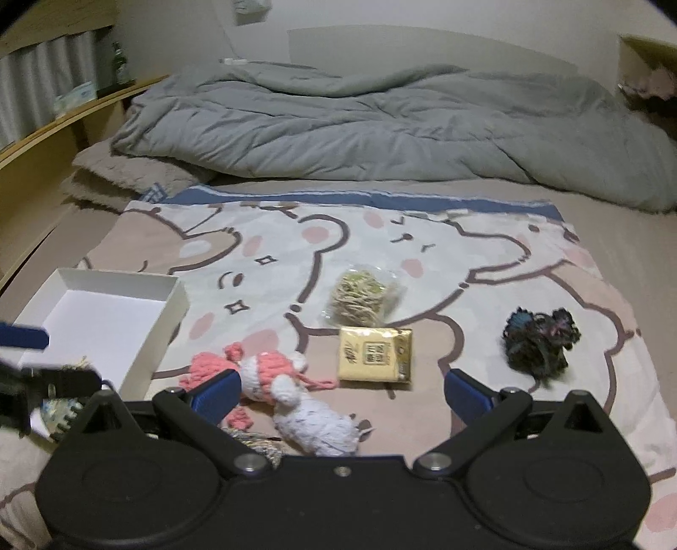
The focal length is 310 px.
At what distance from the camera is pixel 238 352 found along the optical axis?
0.331 metres

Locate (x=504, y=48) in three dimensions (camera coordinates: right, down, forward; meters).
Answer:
(0.578, -0.893, 0.769)

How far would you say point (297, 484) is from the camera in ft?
0.166

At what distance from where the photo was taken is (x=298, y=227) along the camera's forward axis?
20.28 inches

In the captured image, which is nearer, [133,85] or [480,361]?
[480,361]

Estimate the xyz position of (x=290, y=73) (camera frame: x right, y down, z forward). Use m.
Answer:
(-0.181, -0.739, 0.859)

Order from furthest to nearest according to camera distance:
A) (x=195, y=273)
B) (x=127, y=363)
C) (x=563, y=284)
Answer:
(x=195, y=273), (x=563, y=284), (x=127, y=363)

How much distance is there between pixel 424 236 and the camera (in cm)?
49.0

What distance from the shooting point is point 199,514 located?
0.039 meters

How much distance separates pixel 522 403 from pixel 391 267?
0.375 meters

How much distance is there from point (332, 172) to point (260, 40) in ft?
2.539

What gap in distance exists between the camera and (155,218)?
0.561 m

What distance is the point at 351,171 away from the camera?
690 millimetres

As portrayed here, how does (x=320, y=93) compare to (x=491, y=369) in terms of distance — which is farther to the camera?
(x=320, y=93)

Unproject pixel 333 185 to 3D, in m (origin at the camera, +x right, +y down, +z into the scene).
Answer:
(-0.024, -0.242, 0.674)

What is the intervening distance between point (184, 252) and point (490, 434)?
55.4 centimetres

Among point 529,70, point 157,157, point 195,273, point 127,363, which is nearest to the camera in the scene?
point 127,363

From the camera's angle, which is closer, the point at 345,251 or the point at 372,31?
the point at 345,251

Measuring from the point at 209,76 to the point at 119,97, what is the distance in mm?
373

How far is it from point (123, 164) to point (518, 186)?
3.262 feet

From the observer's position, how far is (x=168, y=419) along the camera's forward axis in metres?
0.070

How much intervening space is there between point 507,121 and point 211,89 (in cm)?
85.1

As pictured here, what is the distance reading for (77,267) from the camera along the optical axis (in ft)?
1.471
